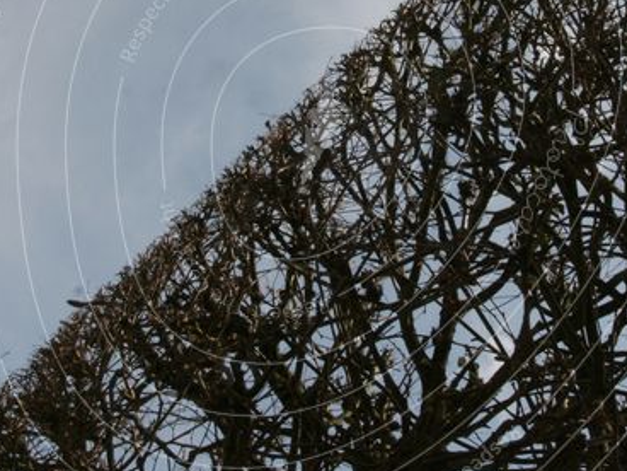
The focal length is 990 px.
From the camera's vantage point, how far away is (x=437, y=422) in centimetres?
637

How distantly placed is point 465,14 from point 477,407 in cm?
318

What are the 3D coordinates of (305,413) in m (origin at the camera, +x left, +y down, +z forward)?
(0.05, 1.16, 6.56)

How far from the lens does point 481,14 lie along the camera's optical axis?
785 centimetres

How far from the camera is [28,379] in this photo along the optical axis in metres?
8.77

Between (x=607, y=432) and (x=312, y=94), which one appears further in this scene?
(x=312, y=94)

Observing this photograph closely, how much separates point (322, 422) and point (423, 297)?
1078 mm

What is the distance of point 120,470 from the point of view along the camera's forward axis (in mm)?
7003

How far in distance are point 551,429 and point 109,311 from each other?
3588mm

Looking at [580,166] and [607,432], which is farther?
[580,166]

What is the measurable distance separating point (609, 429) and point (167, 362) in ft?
10.2

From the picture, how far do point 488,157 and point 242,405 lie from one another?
8.06 ft

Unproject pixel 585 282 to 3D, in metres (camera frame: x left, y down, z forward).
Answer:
(-1.76, 0.30, 6.44)

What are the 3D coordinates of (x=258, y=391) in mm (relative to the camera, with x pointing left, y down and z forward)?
(378, 1062, 6863)

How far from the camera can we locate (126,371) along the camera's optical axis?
7.40 metres

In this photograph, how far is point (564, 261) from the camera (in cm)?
660

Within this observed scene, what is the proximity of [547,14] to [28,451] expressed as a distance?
5.32 meters

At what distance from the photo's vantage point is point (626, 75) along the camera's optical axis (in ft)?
23.6

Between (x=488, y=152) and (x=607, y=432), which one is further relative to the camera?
(x=488, y=152)

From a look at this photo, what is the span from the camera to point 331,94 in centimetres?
792

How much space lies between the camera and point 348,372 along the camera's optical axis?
6.77 metres
